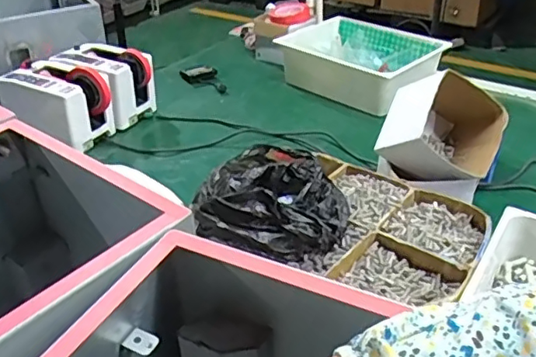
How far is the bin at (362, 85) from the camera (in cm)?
146.9
